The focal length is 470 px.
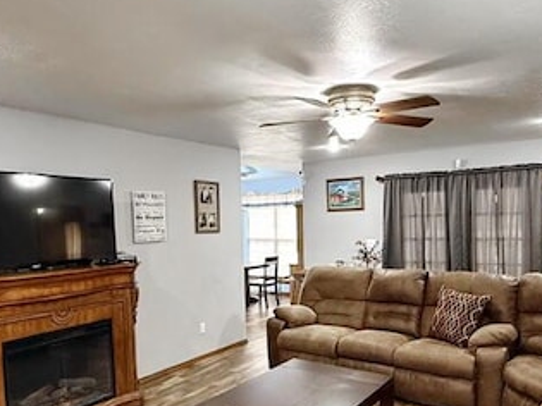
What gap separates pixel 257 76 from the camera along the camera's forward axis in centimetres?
291

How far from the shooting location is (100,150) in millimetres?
4320

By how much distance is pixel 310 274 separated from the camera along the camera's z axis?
16.5 ft

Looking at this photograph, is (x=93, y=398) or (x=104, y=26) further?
(x=93, y=398)

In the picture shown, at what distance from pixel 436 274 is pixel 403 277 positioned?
30 cm

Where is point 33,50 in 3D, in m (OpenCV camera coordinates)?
(-1.17, -0.74, 2.49)

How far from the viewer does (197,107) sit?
365cm

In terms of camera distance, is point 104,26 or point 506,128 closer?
point 104,26

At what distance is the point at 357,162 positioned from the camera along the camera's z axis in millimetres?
6755

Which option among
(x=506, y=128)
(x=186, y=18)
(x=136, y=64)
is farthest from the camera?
(x=506, y=128)

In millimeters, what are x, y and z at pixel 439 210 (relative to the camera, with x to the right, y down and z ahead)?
(2153, 121, 5924)

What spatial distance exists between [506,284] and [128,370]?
3.24 meters

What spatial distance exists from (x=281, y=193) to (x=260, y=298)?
2206 mm

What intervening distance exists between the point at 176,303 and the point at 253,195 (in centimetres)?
525

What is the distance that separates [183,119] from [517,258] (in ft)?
13.3

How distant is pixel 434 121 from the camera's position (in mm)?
4314

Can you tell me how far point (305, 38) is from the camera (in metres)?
2.32

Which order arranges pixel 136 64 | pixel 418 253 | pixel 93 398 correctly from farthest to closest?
pixel 418 253
pixel 93 398
pixel 136 64

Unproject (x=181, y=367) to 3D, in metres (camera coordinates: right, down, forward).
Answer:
(-0.93, 1.73, 4.84)

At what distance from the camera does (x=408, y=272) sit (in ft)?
14.6

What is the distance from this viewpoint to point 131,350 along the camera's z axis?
3.87m

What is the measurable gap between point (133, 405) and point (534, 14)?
3.77 metres
